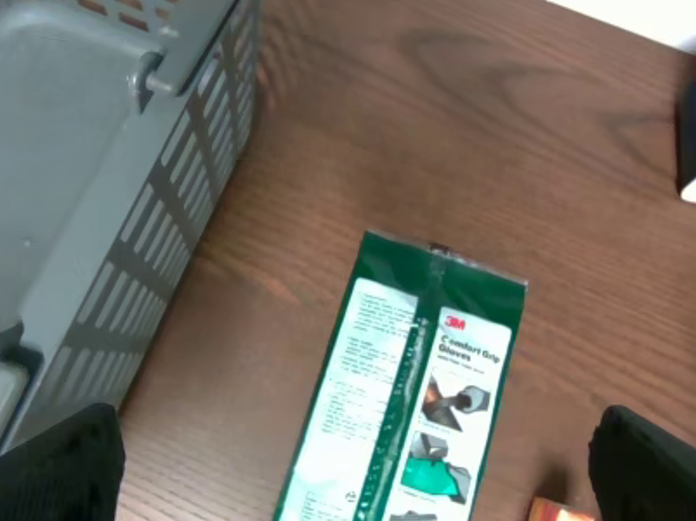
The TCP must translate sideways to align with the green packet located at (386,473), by 0.9 inches to the right.
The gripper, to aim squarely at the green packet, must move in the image down.
